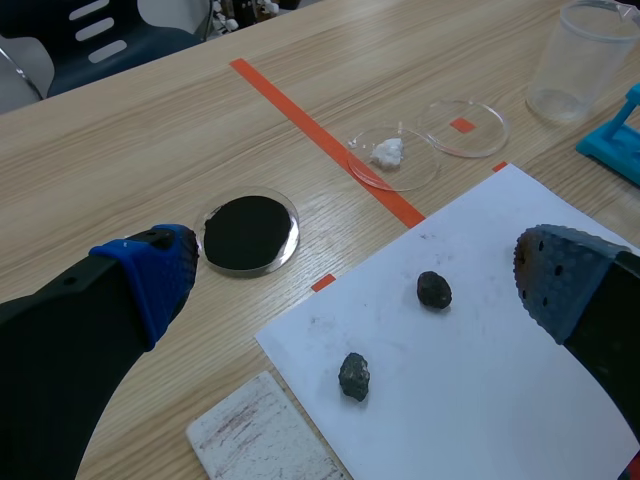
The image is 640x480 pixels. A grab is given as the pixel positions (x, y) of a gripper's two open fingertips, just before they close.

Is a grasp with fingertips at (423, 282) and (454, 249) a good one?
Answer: No

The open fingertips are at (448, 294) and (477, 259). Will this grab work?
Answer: No

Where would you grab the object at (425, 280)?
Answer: [[415, 312], [447, 276]]

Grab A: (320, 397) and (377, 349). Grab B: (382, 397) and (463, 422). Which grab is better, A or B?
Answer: A

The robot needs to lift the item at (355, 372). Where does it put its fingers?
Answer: [[324, 367], [385, 388]]

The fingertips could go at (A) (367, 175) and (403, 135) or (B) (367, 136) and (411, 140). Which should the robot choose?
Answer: A

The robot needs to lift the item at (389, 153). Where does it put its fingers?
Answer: [[361, 151], [411, 160]]

